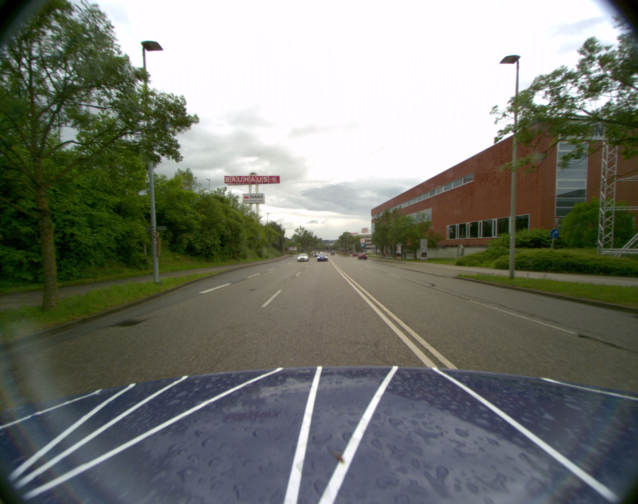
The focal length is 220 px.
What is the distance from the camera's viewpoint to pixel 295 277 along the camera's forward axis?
15.4 metres

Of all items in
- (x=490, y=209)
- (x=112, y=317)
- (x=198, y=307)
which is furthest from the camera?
(x=490, y=209)

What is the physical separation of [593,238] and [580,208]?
2836 millimetres

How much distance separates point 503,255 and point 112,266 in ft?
96.1

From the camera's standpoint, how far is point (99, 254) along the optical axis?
12249 mm

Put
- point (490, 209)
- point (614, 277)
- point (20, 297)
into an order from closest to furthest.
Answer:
point (20, 297)
point (614, 277)
point (490, 209)

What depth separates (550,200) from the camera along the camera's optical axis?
2460 cm

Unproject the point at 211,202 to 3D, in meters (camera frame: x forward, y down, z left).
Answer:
(24.46, -5.69, 11.89)

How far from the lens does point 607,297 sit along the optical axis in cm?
710

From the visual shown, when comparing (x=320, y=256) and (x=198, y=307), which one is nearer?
(x=198, y=307)

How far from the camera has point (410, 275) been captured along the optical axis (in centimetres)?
1637

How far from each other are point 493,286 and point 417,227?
84.0 ft

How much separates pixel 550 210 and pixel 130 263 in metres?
39.9

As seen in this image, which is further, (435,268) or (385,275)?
(435,268)

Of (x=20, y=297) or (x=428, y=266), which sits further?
(x=428, y=266)

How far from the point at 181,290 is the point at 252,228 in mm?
32257

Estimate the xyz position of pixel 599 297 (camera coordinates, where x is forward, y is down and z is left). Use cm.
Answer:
(705, 136, -880)

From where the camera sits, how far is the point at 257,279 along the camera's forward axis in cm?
1487

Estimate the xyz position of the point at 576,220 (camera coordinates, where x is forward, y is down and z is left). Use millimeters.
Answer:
(18102, -2776, -20733)

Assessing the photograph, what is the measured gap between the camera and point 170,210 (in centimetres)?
2037

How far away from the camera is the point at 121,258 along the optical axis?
1538 cm

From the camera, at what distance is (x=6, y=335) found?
4.35 m

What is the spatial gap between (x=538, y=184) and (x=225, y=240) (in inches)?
1452
